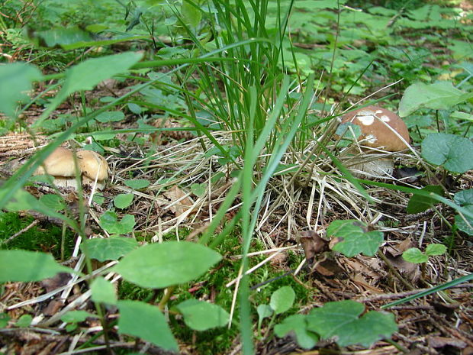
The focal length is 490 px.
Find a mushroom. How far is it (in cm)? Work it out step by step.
Location: (377, 139)
Edges: (377, 106), (378, 175)
Size in the image = sqrt((378 - 377)^2 + (175 - 106)^2) = 69 px
True size ≈ 8.5 cm
Distance from the camera = focal length * true size / size in the image = 490 * 8.5 / 69 = 60.4 cm
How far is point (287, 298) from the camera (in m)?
0.387
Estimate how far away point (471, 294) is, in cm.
41.9
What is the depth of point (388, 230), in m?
0.494
